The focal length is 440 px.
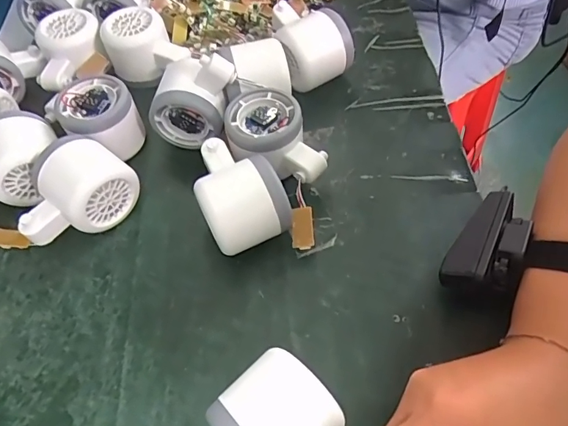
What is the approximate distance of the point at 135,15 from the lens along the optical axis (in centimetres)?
40.9

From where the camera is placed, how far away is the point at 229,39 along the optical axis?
0.436 metres

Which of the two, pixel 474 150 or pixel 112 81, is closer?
pixel 112 81

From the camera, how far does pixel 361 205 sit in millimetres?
347

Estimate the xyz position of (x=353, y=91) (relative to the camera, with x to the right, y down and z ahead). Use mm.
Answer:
(64, -112, 411)

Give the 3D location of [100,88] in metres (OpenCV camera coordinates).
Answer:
(-0.151, -0.102, 0.363)

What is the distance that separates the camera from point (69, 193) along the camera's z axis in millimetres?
309

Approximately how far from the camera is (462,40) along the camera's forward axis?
679 mm

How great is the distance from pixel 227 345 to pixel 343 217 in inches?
5.05

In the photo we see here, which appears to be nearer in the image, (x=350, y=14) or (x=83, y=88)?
(x=83, y=88)

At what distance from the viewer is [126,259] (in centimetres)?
33.5

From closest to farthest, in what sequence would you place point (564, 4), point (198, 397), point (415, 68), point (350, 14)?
point (198, 397) < point (415, 68) < point (350, 14) < point (564, 4)

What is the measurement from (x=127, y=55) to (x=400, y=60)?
25.7 cm

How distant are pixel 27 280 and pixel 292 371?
21.6 cm

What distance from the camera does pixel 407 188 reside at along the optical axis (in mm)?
352

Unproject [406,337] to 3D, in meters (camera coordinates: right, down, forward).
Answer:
(0.080, 0.082, 0.291)

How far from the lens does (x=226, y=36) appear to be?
17.19 inches

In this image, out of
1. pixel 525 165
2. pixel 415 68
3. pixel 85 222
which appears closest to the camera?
pixel 85 222

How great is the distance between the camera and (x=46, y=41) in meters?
0.401

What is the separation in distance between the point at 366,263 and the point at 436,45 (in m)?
0.510

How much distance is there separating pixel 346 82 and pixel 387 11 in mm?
116

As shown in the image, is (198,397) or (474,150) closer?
(198,397)

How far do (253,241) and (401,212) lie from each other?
11.9 centimetres
